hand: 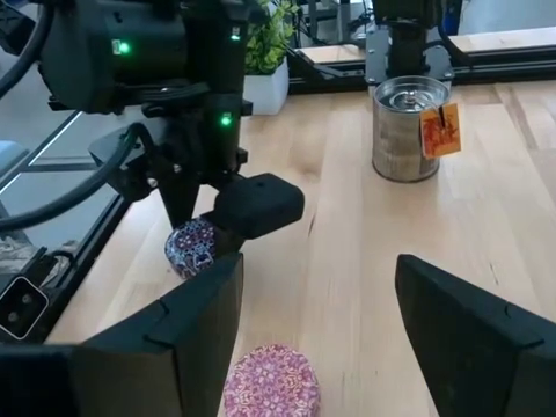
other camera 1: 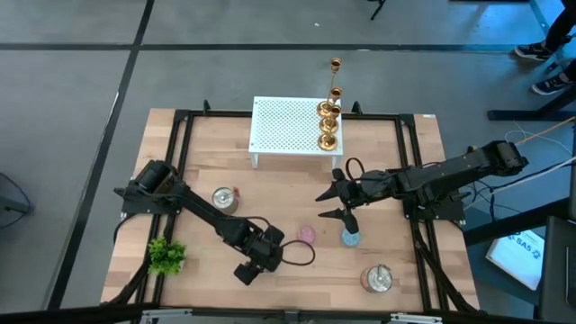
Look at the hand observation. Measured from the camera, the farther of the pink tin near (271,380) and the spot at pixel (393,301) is the spot at pixel (393,301).
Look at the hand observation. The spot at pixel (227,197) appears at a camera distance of 10.3 inches.
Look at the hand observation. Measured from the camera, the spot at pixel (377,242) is 14.2 inches away.
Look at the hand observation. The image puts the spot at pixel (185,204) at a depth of 13.2 inches.
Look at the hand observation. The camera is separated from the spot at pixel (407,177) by 16.0 inches.
